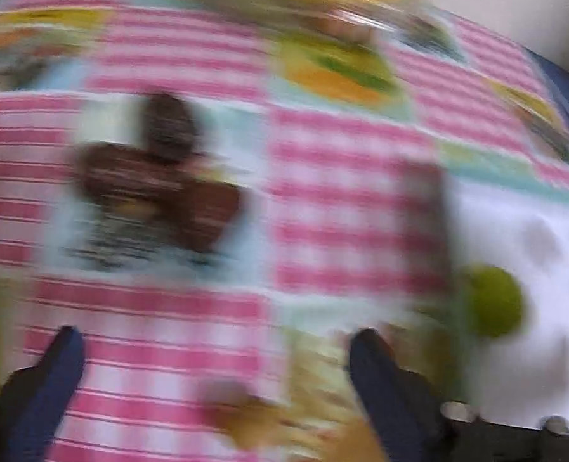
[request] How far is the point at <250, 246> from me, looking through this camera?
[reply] 205 millimetres
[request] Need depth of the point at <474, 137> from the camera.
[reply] 286 millimetres
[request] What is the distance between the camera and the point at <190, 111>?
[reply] 198 millimetres
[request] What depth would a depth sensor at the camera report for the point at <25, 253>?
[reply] 170 millimetres
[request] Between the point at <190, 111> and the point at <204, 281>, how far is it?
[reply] 90 millimetres
